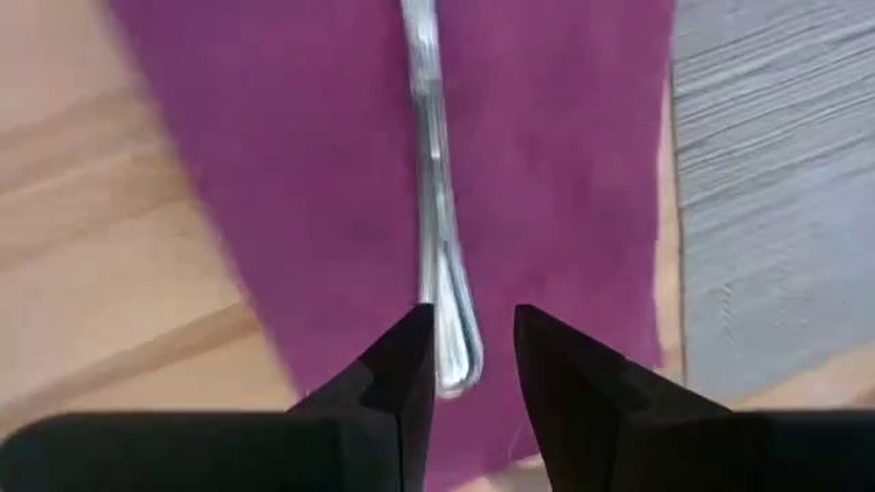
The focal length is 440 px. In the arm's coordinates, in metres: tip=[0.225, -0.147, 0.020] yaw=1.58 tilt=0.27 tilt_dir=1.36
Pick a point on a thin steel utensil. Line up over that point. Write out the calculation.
Thin steel utensil: pixel (445, 291)
Where the gripper would land: (450, 277)
Error right in the image ≈ -0.002 m
Error up in the image ≈ -0.004 m
Image right, in the arm's axes = (cos(yaw), sin(yaw)) = (cos(1.58), sin(1.58)) = (-0.009, 1.000)
Image up, in the arm's axes = (-sin(yaw), cos(yaw)) = (-1.000, -0.009)
Move = error right × image right + error up × image up = -0.002 × (-0.009, 1.000) + (-0.004) × (-1.000, -0.009) = (0.004, -0.002) m
Target = tip + move = (0.225, -0.147) + (0.004, -0.002) = (0.229, -0.149) m
Length of the move = √(0.004² + (-0.002)²) = 0.004 m
Lined up before moving (within 0.02 m)? 0.004 < 0.02, so yes
